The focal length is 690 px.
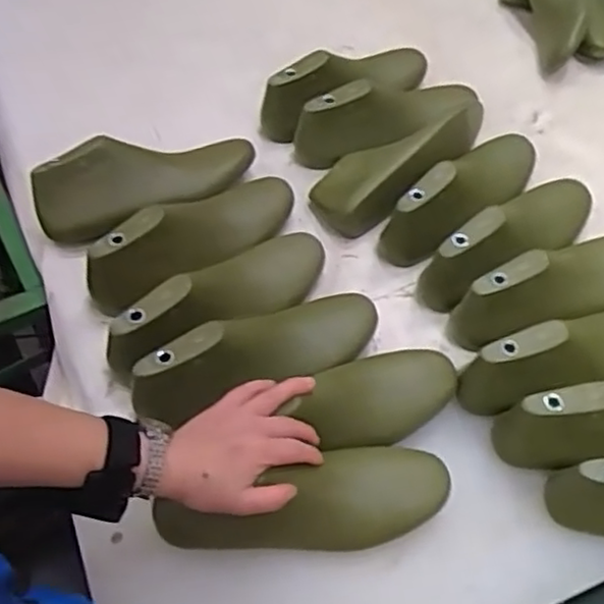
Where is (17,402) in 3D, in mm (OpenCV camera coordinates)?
(-195, 69, 478)

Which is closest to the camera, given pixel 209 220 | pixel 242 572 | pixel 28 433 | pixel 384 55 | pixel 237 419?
pixel 28 433

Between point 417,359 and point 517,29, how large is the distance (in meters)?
0.651

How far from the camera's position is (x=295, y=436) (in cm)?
57.2

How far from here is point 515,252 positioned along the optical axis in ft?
2.364

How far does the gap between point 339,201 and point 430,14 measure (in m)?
0.459

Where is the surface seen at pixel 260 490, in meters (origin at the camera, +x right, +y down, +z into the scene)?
(-0.032, 0.145, 0.534)

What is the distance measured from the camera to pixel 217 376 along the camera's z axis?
25.32 inches

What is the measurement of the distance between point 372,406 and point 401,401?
0.031 m

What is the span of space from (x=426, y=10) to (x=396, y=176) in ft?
1.384

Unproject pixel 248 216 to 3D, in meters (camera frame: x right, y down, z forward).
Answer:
(-0.062, -0.098, 0.795)

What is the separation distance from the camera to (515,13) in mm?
1089

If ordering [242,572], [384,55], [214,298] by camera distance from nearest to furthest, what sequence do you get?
[242,572]
[214,298]
[384,55]

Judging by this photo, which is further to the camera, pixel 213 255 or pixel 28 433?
pixel 213 255

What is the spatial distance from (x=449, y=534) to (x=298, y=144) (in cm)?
48.2

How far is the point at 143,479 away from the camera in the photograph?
50.4 cm

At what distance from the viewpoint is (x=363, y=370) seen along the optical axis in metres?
0.669

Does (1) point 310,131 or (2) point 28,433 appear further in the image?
(1) point 310,131

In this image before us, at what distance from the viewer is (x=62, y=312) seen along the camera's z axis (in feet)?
2.430

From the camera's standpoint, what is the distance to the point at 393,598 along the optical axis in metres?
0.607

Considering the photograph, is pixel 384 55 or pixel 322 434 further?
pixel 384 55

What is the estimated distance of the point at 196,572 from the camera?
62.0cm

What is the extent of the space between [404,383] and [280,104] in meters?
0.407
